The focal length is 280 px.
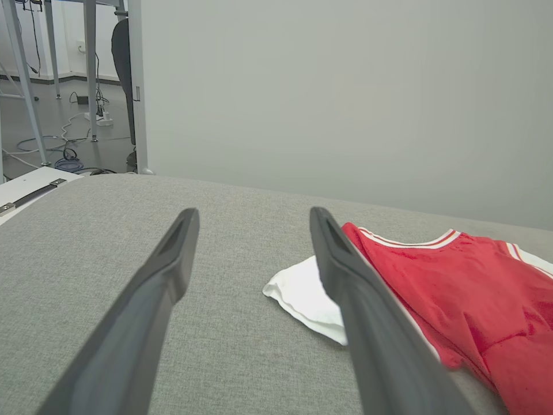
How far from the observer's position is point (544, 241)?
506mm

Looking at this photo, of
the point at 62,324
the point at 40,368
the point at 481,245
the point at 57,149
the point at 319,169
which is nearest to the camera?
the point at 40,368

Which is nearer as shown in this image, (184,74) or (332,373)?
(332,373)

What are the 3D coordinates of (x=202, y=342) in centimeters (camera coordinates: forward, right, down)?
(22.7, -6.1, 11.0)

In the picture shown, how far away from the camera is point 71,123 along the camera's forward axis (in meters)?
1.641

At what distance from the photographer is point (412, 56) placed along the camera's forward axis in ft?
1.884

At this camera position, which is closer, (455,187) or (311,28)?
(311,28)

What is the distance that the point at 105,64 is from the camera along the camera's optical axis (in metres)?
2.498

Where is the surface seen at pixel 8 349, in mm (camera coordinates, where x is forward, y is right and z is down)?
(188, -205, 110)

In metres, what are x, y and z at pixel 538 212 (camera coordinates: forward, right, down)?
(0.763, 0.661, 0.012)

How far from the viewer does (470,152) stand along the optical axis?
0.678 meters

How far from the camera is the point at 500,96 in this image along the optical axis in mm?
614

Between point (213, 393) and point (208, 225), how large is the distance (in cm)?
19.9

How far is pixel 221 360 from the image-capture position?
218mm

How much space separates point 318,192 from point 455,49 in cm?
40.0

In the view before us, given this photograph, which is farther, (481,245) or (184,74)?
(184,74)

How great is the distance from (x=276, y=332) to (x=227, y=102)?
52.9 cm

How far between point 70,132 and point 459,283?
190.3 cm

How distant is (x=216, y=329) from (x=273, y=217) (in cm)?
19.2

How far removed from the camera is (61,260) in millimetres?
269

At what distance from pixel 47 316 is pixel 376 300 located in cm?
27.1

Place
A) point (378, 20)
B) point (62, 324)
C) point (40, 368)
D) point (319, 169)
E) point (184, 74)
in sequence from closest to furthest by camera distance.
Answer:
point (40, 368) < point (62, 324) < point (378, 20) < point (184, 74) < point (319, 169)

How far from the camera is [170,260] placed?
0.077m
